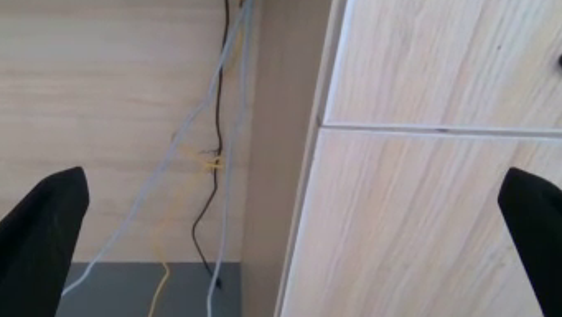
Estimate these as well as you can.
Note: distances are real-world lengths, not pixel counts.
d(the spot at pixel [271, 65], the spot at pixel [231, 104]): 32.8 cm
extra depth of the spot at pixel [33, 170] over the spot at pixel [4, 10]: 22.1 cm
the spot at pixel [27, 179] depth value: 109.2 cm
